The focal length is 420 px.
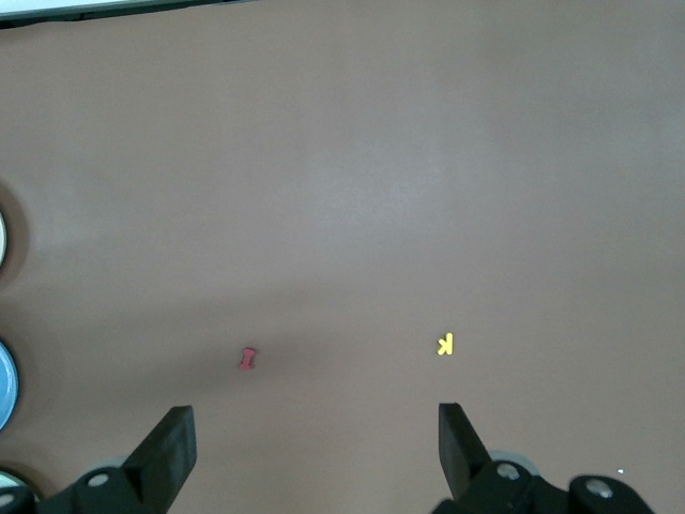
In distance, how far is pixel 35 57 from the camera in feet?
1.911

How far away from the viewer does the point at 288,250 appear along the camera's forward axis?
61.9cm

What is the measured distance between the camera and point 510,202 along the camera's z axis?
630 mm

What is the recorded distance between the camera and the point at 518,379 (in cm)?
65.0

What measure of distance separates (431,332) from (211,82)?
494 millimetres

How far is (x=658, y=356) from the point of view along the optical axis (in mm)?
659

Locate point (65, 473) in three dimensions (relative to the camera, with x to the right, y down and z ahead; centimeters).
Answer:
(-42.5, 32.7, 62.4)

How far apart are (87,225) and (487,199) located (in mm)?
596

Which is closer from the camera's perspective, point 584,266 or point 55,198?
point 55,198

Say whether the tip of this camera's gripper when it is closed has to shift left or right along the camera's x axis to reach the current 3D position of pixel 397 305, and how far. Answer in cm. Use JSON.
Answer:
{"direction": "right", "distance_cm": 9.1}

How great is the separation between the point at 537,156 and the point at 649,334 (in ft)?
1.110

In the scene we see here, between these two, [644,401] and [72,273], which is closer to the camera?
[72,273]

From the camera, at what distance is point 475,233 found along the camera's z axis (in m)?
0.631

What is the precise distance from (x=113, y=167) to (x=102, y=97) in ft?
0.328

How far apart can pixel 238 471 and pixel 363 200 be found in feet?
1.507

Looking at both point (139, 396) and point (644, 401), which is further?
point (644, 401)

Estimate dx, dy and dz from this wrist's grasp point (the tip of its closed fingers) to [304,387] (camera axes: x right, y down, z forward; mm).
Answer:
(-51, 137, 470)

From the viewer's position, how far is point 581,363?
0.653 meters

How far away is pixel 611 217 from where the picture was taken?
2.099 feet

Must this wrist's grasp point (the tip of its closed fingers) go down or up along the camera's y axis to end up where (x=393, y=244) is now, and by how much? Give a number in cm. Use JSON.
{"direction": "up", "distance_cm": 8.1}

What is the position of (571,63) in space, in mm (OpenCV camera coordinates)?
(342, -295, 620)

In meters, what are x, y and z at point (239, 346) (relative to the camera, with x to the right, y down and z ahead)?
(-0.160, 0.132, 0.625)

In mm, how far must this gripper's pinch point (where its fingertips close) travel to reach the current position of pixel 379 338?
480

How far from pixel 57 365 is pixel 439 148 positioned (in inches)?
25.89

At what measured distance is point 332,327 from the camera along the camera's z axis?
24.81 inches
